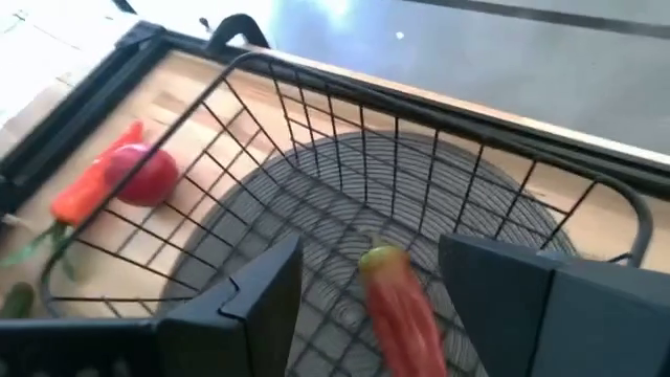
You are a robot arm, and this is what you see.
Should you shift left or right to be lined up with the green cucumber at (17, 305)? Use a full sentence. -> To line up with the green cucumber at (17, 305), the gripper must shift left.
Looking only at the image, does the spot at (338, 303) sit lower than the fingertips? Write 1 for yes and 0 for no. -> 1.
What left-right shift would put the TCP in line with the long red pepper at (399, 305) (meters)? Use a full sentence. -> Taken left-right from the claw, the long red pepper at (399, 305) is located 0.031 m to the right.
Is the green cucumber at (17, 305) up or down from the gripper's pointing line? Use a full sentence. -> In the gripper's own frame, pointing straight at the green cucumber at (17, 305) requires the gripper to move down.
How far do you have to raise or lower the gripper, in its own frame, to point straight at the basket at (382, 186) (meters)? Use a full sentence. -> The gripper's vertical error to the basket at (382, 186), expressed in its own frame, is 0.057 m down.
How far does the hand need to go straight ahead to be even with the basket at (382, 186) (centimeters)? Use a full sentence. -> The forward offset of the basket at (382, 186) from the gripper's fingertips along the gripper's axis is 21.2 cm.
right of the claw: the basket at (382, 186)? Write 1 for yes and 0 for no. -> 1
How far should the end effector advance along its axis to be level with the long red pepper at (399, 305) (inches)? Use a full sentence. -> The long red pepper at (399, 305) lies ahead of the gripper tips, along the gripper axis, by 4.1 in.
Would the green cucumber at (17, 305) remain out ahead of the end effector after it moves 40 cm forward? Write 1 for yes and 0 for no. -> 0
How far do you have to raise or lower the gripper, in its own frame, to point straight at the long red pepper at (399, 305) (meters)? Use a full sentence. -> The up/down offset of the long red pepper at (399, 305) from the tool axis, in the tool frame, is 0.108 m down.
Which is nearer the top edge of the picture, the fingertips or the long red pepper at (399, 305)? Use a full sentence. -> The fingertips are closer to the top edge than the long red pepper at (399, 305).
